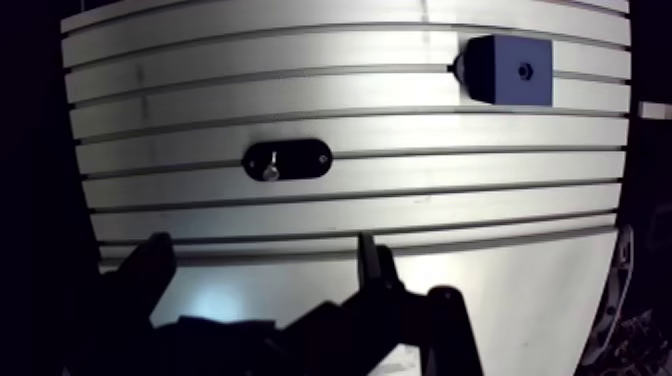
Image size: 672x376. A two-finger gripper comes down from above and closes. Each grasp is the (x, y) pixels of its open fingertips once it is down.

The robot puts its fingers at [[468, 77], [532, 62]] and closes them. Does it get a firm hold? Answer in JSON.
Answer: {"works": false, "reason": "finger_hits_object"}

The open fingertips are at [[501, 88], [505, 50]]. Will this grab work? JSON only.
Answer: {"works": false, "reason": "too_narrow"}

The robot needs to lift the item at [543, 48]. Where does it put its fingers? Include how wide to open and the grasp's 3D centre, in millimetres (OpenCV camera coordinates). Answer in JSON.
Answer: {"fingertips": [[503, 30], [504, 108]], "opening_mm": 90, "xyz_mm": [193, -144, 380]}

